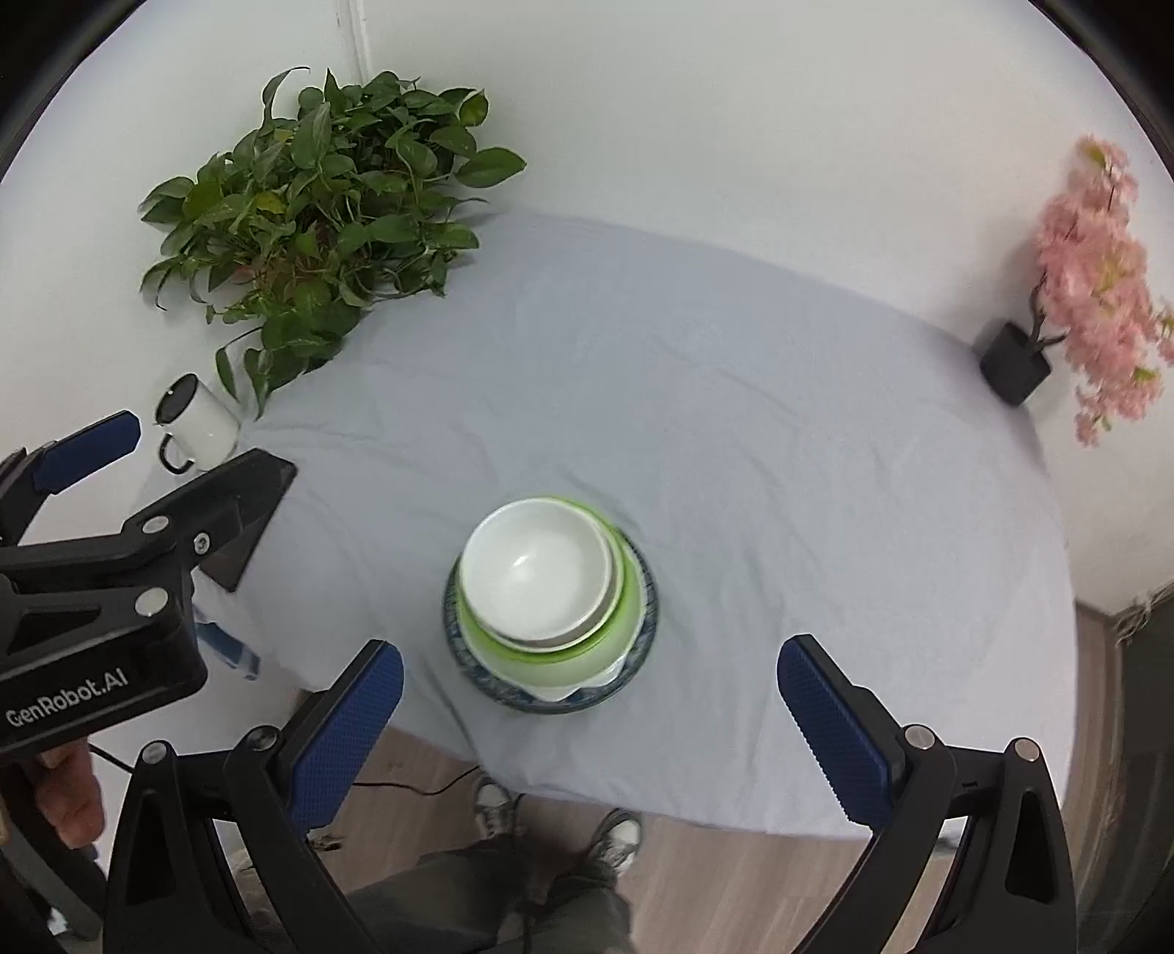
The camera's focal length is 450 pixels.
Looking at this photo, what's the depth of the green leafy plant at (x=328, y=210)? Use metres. 0.505 metres
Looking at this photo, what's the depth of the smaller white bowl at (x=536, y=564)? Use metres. 0.368 metres
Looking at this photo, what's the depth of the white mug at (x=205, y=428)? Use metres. 0.480 metres
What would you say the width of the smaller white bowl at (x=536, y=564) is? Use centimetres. 11.9 centimetres
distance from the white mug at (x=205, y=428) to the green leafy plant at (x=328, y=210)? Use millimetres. 382 millimetres
